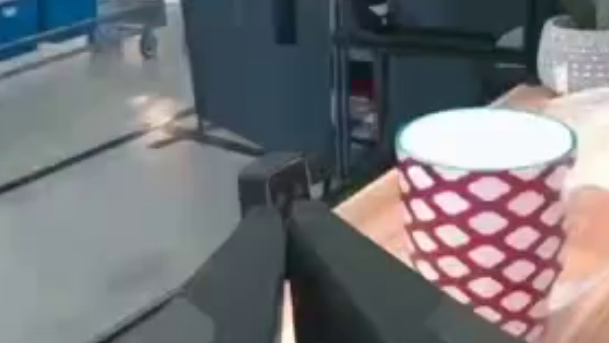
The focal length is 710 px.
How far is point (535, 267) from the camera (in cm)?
33.5
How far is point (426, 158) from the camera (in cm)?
35.1
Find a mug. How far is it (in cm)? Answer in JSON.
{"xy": [481, 237], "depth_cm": 32.8}
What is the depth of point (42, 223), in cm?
220.6
